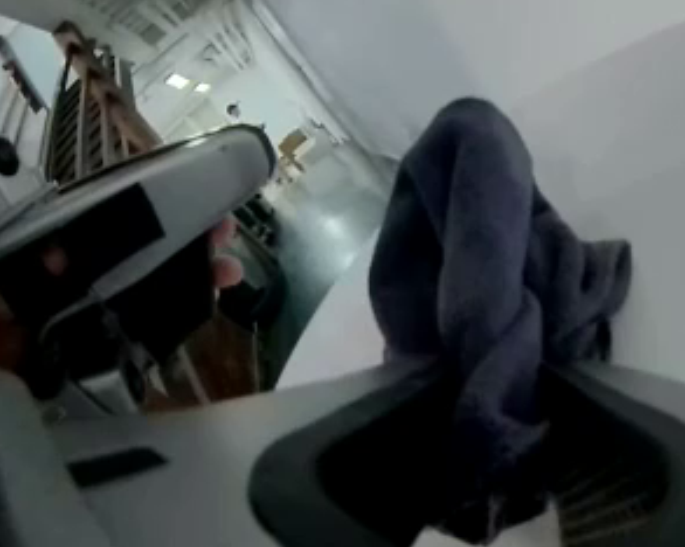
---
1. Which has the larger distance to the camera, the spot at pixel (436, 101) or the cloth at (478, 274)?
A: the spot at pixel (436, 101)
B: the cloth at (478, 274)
A
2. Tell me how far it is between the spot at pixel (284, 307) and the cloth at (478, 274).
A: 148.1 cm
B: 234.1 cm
B
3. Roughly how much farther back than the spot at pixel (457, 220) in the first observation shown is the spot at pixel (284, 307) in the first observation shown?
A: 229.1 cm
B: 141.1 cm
A
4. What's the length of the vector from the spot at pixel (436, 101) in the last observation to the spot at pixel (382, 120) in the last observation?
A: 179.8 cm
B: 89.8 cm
B
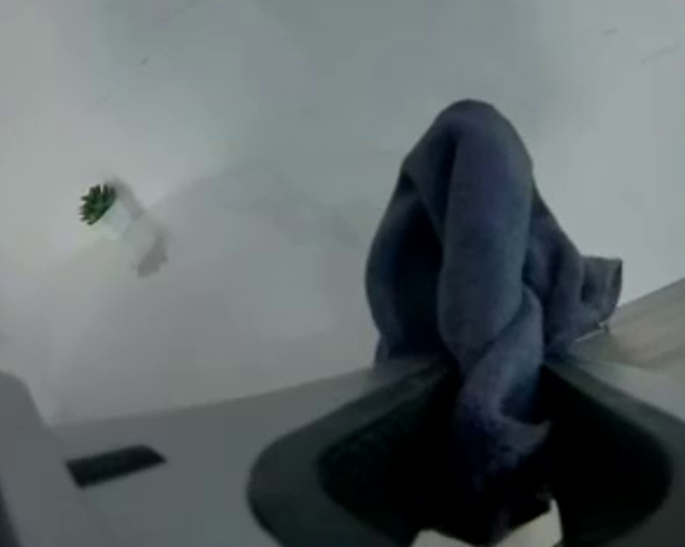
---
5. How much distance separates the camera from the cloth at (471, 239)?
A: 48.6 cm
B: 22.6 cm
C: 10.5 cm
C
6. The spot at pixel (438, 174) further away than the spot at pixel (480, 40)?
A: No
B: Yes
A
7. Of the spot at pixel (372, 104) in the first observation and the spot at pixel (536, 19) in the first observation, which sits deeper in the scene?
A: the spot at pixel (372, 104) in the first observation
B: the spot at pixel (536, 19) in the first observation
A
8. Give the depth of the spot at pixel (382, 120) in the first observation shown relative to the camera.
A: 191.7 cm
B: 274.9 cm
A
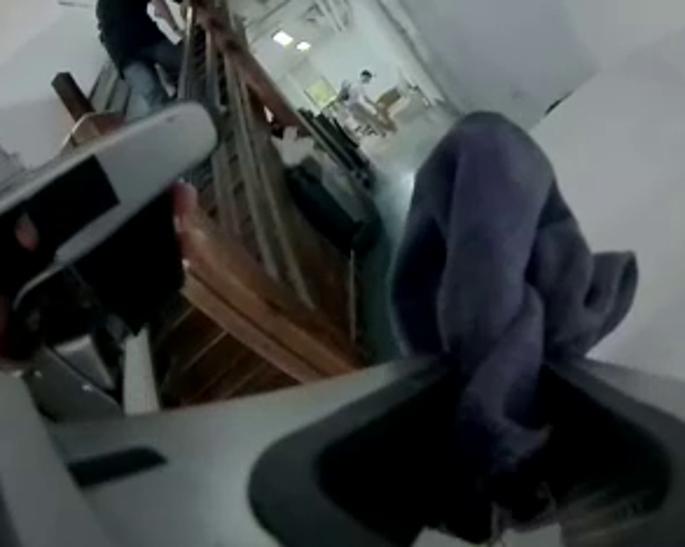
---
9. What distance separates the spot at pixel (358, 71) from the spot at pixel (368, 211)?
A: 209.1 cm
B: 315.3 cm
A
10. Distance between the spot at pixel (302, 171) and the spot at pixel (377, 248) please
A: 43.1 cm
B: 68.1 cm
B
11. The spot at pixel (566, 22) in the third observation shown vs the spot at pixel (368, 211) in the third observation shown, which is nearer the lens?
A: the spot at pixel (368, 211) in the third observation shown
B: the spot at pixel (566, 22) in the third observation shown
B
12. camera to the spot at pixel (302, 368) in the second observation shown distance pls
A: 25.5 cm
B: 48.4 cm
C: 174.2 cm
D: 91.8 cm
D
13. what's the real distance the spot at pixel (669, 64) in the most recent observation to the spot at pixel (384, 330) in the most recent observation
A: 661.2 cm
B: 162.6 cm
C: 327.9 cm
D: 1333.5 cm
B
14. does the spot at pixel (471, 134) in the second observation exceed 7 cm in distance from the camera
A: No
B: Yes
B
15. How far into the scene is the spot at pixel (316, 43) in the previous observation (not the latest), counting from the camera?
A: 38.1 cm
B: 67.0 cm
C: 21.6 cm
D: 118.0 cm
A
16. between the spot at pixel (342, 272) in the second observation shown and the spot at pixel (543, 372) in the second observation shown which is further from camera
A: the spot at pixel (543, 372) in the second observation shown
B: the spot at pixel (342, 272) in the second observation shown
B
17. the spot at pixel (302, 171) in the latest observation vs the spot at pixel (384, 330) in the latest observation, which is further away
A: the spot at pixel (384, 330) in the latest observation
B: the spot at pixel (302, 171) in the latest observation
B
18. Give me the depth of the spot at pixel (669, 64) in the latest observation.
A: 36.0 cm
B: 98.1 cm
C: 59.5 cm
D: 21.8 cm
D
